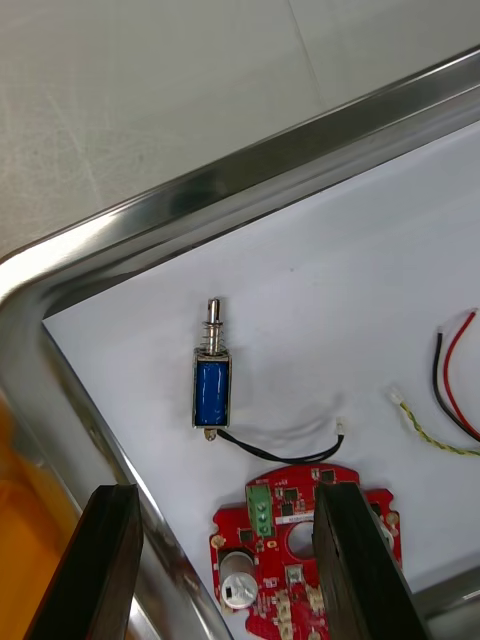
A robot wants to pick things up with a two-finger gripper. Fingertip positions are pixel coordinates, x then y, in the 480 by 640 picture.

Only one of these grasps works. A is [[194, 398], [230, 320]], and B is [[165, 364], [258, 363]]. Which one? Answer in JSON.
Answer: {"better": "B", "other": "too_narrow"}

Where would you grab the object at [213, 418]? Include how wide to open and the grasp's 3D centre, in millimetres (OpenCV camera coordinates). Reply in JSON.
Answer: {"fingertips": [[167, 360], [256, 359]], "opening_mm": 37, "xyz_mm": [-8, 21, 165]}

